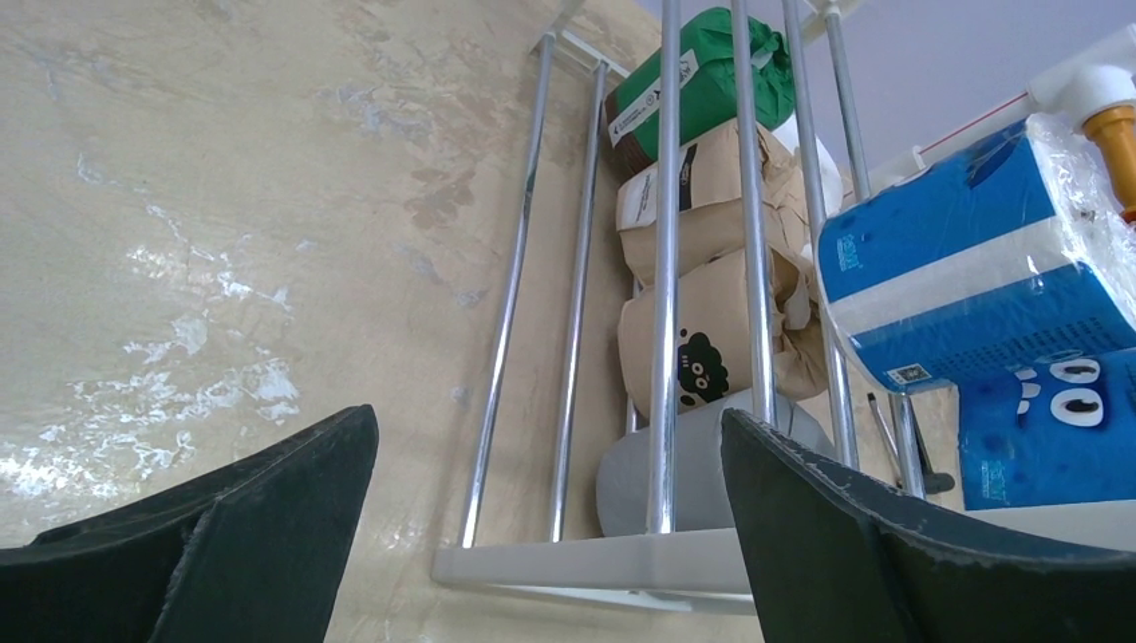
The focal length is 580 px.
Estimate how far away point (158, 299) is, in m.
0.297
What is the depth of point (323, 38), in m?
0.407
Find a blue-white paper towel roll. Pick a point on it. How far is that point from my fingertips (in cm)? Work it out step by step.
Where the fingertips would meet: pixel (546, 419), depth ≈ 14.8 cm
Blue-white paper towel roll: pixel (975, 267), depth ≈ 24.5 cm
Ahead = object depth - fingertip depth = 24.5 - 14.8 = 9.7 cm
Right of the fingertips ≈ 17.9 cm
Down from the fingertips ≈ -4.9 cm
Total distance = √(ahead² + right² + down²) = √(9.7² + 17.9² + (-4.9)²) = 20.9 cm
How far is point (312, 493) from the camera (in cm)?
11.2
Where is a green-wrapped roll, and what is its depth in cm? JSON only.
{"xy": [707, 97], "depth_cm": 42.6}
